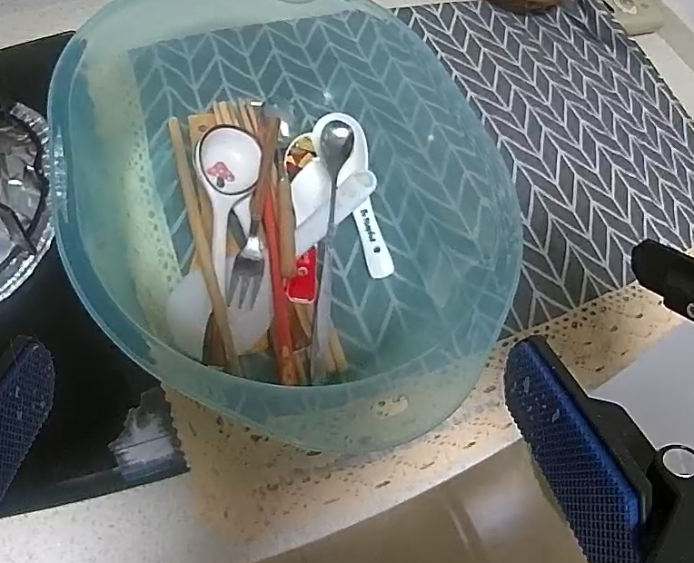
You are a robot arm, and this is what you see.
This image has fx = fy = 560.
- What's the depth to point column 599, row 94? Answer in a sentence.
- Looking through the camera, point column 599, row 94 is about 54.8 centimetres away.
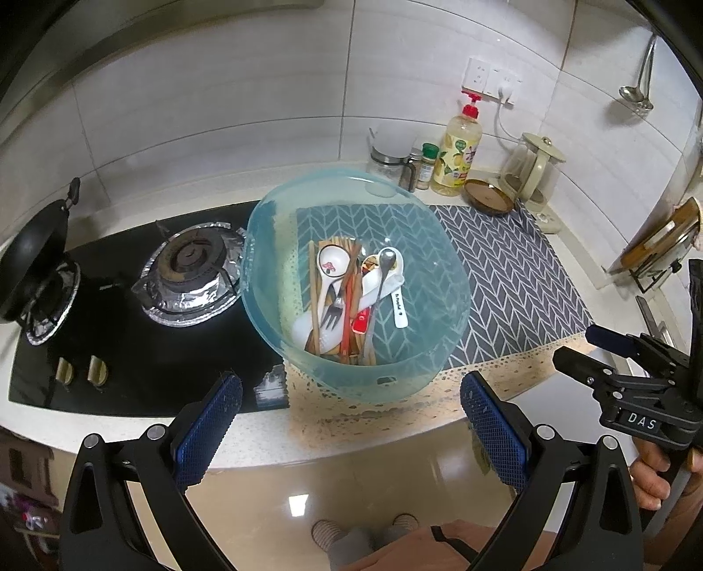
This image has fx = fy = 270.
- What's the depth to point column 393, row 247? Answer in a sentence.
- Looking through the camera, point column 393, row 247 is about 44.9 centimetres away.
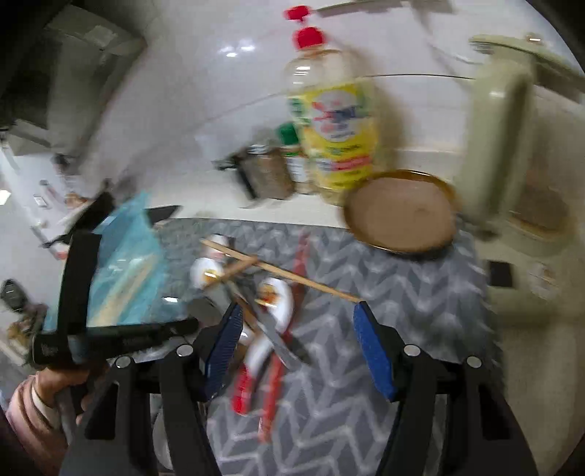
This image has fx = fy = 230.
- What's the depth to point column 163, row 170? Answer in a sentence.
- Looking through the camera, point column 163, row 170 is about 55.9 centimetres away.
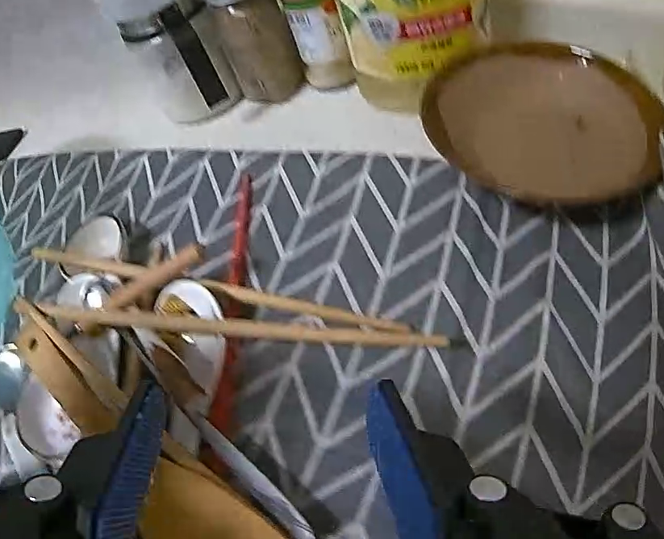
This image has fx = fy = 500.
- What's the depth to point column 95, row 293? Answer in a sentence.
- Looking through the camera, point column 95, row 293 is about 25.2 centimetres away.
